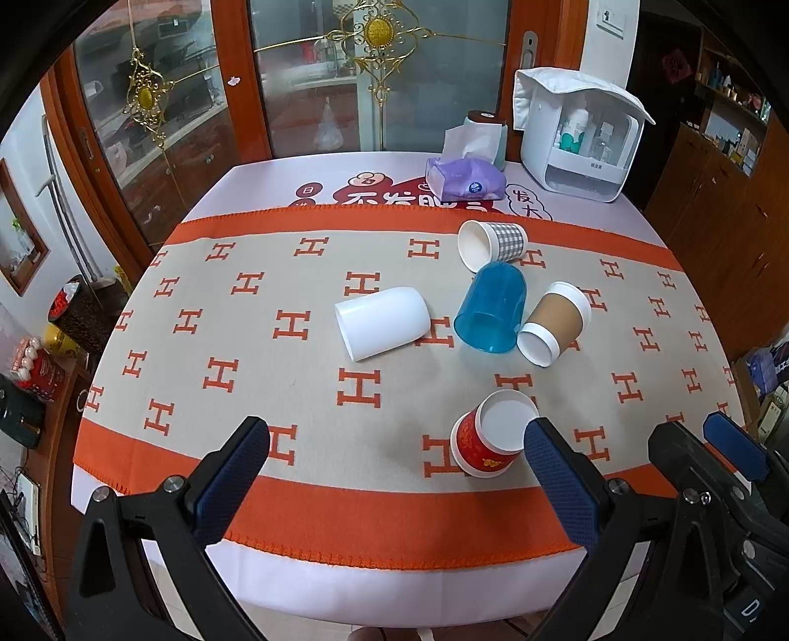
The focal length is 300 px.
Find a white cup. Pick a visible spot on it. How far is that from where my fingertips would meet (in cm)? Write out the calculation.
Where the fingertips would meet: pixel (392, 413), depth: about 13.1 cm
White cup: pixel (387, 319), depth: about 31.0 cm
Ahead = object depth - fingertip depth = 31.0 - 13.1 = 17.9 cm
Right of the fingertips: about -0.5 cm
Down from the fingertips: about -5.0 cm
Straight-line distance = sqrt(ahead^2 + right^2 + down^2) = sqrt(17.9^2 + (-0.5)^2 + (-5.0)^2) = 18.6 cm
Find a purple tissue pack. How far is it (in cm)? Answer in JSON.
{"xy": [464, 179], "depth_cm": 49.6}
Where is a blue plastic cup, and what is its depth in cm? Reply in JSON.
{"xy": [488, 319], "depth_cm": 30.5}
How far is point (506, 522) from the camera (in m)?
0.238
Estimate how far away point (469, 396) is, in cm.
31.6
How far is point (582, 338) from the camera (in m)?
0.356
